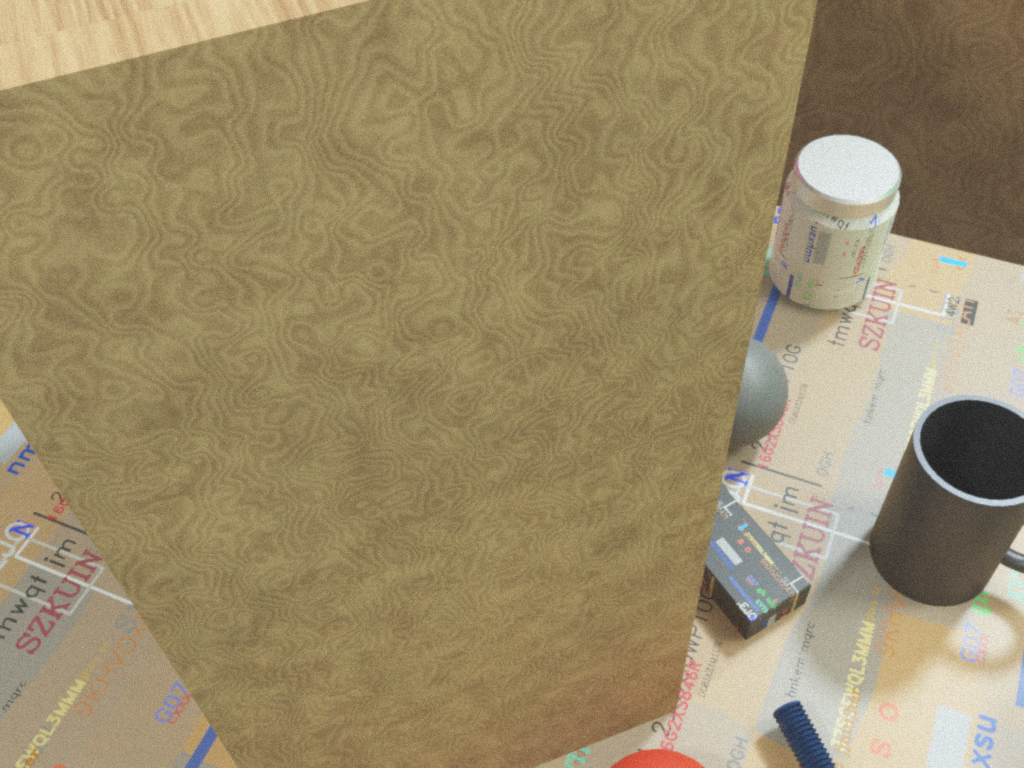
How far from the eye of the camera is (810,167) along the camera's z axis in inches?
26.70

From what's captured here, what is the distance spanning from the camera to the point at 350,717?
17.10 inches

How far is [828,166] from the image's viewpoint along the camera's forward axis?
0.68 m

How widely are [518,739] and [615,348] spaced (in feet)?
0.87

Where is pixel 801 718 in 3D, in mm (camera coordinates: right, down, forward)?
(141, 163, 541)

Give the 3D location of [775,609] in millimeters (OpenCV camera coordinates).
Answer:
(138, 118, 581)

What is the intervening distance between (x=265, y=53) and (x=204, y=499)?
13.6cm

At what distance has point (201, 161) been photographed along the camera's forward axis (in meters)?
0.22

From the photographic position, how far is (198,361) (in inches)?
10.35

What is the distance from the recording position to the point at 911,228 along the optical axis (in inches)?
46.12

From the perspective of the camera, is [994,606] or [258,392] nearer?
[258,392]

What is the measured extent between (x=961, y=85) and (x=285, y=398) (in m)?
0.93

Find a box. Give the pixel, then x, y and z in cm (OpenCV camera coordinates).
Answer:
(749, 571), at (12.6, 10.0, 59.1)

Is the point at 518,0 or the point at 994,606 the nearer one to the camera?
the point at 518,0

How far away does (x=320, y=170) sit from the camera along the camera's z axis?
9.25 inches

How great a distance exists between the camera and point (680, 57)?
0.25 metres

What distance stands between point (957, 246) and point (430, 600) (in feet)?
3.10

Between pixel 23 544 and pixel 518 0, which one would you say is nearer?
pixel 518 0
